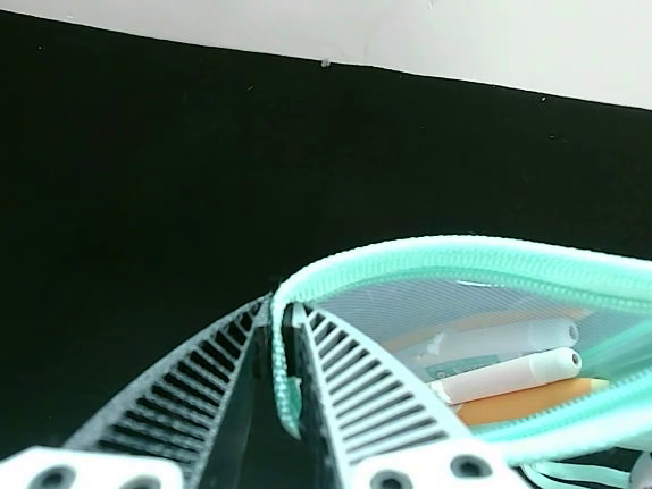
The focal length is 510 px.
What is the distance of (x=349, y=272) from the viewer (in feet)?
0.468

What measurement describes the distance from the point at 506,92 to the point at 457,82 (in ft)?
0.112

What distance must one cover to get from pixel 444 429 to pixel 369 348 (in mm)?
26

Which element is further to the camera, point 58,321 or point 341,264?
point 58,321

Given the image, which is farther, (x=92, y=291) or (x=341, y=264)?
(x=92, y=291)

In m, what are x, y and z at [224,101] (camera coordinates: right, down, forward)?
(-0.070, -0.099, 0.354)

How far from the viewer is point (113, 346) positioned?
12.18 inches

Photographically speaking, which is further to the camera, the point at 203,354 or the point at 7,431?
the point at 7,431

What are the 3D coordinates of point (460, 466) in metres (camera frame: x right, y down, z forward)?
(0.021, 0.034, 0.080)

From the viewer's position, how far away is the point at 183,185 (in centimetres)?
33.7

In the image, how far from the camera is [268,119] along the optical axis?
0.350 meters

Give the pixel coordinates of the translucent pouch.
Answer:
(498, 304)

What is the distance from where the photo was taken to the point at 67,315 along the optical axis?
1.033 feet

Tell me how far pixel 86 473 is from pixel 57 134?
331 mm

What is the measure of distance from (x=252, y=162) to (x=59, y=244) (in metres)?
0.133

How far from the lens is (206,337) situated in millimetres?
117

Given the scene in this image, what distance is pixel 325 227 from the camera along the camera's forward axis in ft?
1.079

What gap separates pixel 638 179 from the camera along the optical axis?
33.7 centimetres
